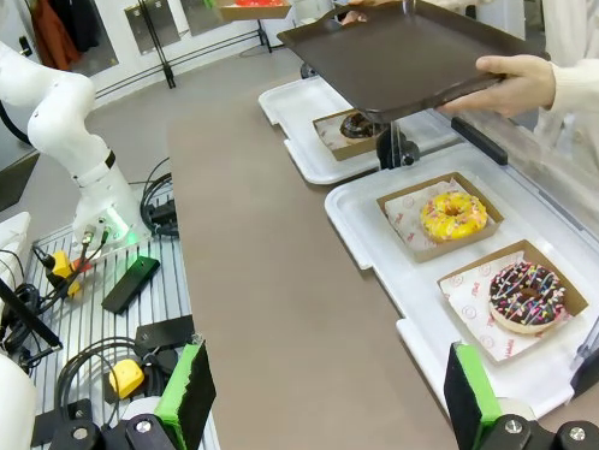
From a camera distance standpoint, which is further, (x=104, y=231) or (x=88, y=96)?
(x=104, y=231)

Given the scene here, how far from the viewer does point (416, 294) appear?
20.87 inches

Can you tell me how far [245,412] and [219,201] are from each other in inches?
16.64

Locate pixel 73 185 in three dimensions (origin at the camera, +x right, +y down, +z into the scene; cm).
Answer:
(-162.3, -28.6, 285.0)

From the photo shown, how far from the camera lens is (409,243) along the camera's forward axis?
596 mm

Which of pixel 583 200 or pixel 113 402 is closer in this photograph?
pixel 583 200

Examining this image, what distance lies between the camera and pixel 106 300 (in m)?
0.858

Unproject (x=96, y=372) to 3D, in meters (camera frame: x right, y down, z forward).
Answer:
(-0.383, 0.275, 0.730)

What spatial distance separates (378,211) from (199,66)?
3919mm

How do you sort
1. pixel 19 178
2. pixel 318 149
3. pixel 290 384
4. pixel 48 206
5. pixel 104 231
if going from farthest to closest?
pixel 19 178, pixel 48 206, pixel 104 231, pixel 318 149, pixel 290 384

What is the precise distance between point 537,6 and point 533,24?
0.678ft

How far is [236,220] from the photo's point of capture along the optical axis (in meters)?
0.737

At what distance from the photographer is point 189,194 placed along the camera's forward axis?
2.743ft

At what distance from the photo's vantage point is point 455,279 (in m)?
0.507

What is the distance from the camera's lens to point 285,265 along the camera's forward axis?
2.074 ft

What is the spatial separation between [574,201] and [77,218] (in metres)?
1.009

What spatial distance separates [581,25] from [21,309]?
1.003 m

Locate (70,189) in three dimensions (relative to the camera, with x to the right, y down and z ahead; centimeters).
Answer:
(-164.1, -25.9, 282.9)

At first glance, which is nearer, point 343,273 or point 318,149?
point 343,273

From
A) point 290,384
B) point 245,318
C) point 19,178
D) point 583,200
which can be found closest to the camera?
point 583,200

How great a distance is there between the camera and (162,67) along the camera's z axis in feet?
12.793

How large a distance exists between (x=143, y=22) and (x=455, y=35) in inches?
152.74

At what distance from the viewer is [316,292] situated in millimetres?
580
